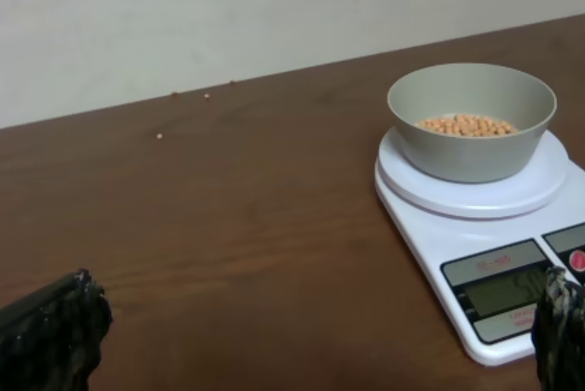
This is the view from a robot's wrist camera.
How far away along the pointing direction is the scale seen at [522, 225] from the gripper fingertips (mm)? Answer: 179 mm.
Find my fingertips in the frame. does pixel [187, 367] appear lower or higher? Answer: Lower.
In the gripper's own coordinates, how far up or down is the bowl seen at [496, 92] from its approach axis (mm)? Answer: 55 mm down.
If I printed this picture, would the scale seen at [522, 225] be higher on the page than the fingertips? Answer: Yes.
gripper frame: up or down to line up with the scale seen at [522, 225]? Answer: Down.
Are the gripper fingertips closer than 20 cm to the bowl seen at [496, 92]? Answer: No.
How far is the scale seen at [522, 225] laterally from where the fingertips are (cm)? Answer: 13.3 cm to the right.
